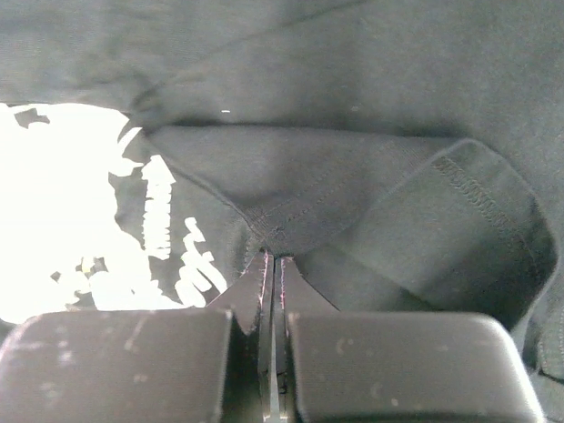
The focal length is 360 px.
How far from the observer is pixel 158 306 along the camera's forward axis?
20.7 cm

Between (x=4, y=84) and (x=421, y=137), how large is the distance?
0.658ft

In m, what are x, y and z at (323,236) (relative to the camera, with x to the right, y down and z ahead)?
(0.018, 0.011, 0.156)

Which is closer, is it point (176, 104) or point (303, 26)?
point (303, 26)

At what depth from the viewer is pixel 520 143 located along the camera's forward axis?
136mm

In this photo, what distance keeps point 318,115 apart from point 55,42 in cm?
12.6

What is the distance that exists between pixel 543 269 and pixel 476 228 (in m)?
0.03

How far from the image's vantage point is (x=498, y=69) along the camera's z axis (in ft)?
0.43

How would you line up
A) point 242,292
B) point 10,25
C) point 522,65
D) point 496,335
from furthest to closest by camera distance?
1. point 10,25
2. point 522,65
3. point 242,292
4. point 496,335

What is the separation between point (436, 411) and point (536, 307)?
168mm

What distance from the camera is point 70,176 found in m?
0.20

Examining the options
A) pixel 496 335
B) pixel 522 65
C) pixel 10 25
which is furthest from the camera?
pixel 10 25

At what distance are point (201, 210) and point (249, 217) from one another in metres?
0.04

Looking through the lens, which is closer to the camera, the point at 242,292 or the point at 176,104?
the point at 242,292

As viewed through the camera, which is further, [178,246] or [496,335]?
[178,246]

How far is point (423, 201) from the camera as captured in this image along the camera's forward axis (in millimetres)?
149

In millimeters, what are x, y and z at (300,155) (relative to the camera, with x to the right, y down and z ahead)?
(8, -24, 153)

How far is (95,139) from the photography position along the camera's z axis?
182 mm

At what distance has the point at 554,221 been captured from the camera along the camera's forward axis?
141 millimetres

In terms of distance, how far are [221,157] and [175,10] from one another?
0.06m

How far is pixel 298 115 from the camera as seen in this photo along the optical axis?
0.15 metres

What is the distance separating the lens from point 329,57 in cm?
14.3

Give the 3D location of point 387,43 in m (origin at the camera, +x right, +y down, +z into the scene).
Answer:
(0.040, -0.065, 0.136)
